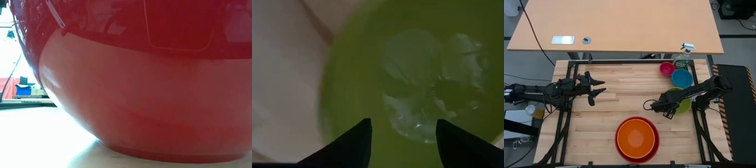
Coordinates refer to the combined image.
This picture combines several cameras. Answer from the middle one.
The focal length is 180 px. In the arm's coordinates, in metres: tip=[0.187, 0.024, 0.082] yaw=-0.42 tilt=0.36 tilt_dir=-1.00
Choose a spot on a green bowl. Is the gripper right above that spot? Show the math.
Green bowl: at (440, 65)
Spot straight below the gripper: (370, 67)
Gap right in the picture ≈ 0.078 m
Gap up in the picture ≈ -0.005 m
Picture right, in the arm's axes = (cos(yaw), sin(yaw)) = (cos(-0.42), sin(-0.42)) = (0.913, -0.408)
Picture up, in the arm's axes = (-sin(yaw), cos(yaw)) = (0.408, 0.913)
Move = gap right × picture right + gap up × picture up = 0.078 × (0.913, -0.408) + (-0.005) × (0.408, 0.913) = (0.069, -0.036) m
Goal = tip + move = (0.187, 0.024) + (0.069, -0.036) = (0.256, -0.012) m
Distance to move = √(0.069² + (-0.036)²) = 0.078 m
Lined up (within 0.02 m)? 0.078 ≥ 0.02, so no
